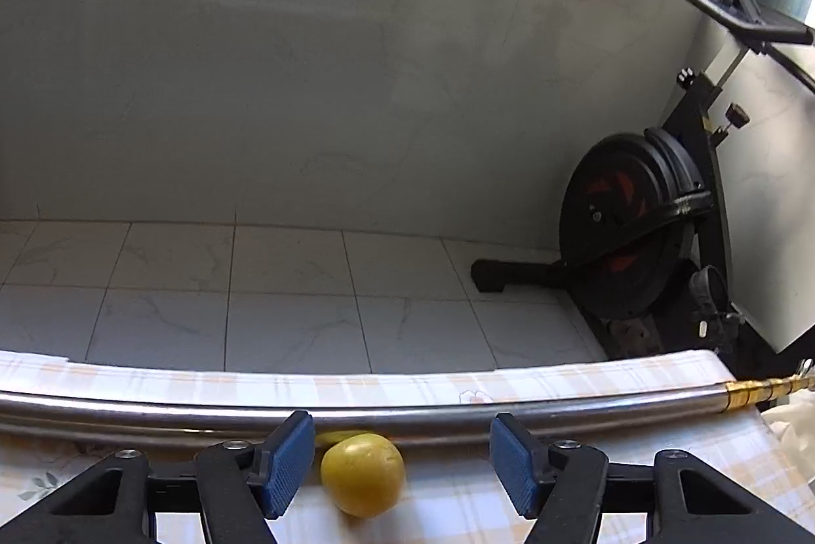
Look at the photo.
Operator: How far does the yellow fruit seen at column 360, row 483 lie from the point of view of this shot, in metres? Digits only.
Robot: 0.248
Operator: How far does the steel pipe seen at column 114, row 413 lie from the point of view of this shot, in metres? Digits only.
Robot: 0.247
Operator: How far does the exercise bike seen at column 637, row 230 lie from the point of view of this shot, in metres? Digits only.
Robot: 1.013
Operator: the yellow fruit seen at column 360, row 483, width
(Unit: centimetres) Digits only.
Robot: 4.7
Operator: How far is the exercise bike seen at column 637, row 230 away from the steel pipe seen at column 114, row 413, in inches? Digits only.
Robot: 42.0
